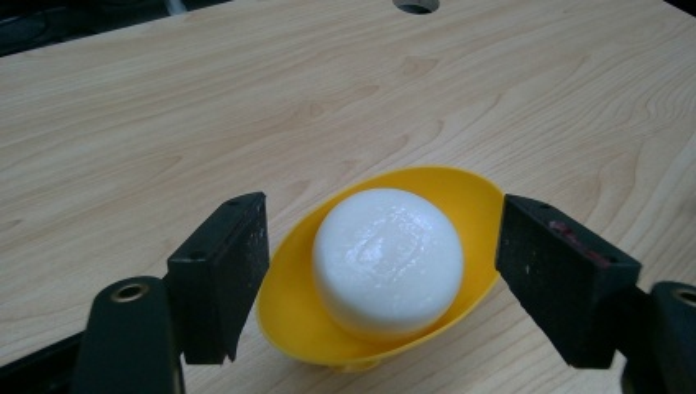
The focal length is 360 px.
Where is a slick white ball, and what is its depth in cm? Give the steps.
Location: (388, 260)
Edge pixels: (314, 260), (462, 260)
Size in pixels = 462 - 314 = 148 px
Real size ~ 6.1 cm
Distance = focal length * real size / size in pixels = 360 * 6.1 / 148 = 14.8 cm
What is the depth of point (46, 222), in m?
0.216
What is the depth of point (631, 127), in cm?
28.3
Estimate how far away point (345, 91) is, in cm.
29.2
